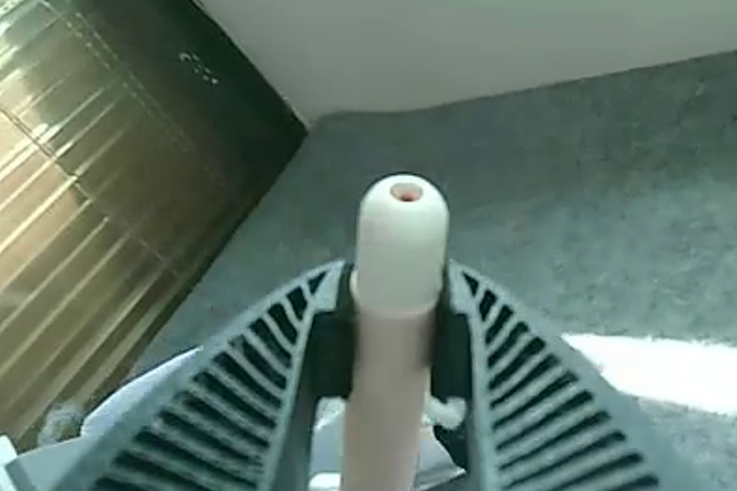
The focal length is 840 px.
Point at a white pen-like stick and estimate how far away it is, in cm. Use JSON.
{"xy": [396, 284], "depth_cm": 11.9}
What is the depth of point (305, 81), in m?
0.797
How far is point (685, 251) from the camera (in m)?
0.439
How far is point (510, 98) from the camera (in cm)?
66.2
